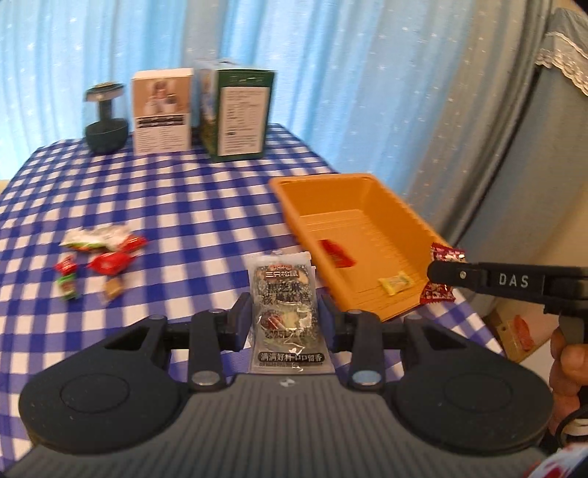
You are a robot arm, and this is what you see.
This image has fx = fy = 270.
please estimate depth for the green box at [239, 114]
1. 13.2 centimeters
2. 6.6 centimeters
3. 26.1 centimeters
4. 51.6 centimeters
-> 4
Checking: how far is the dark jar at [107, 125] from my camera right now?
1. 52.1 centimeters
2. 36.6 centimeters
3. 25.8 centimeters
4. 18.1 centimeters
-> 1
Estimate depth: the blue checked tablecloth at [184, 206].
1. 43.6 centimeters
2. 14.2 centimeters
3. 24.9 centimeters
-> 1
How much depth separates the white box at [162, 110] from pixel [204, 53]?
1. 5.0 centimeters
2. 21.9 centimeters
3. 10.5 centimeters
-> 3
Depth estimate for the orange tray at [353, 191], please.
1. 49.2 centimeters
2. 24.1 centimeters
3. 11.9 centimeters
4. 100.1 centimeters
-> 1
What distance separates the dark printed snack at [284, 294] from the camera?
1. 34.2 centimeters
2. 52.1 centimeters
3. 22.4 centimeters
4. 14.7 centimeters
-> 4
camera to pixel [294, 296] distance pls
1. 27.0 centimeters
2. 14.6 centimeters
-> 2
At what distance from the camera does pixel [273, 382] appear?
1. 3.4 centimeters
2. 5.9 centimeters
-> 2
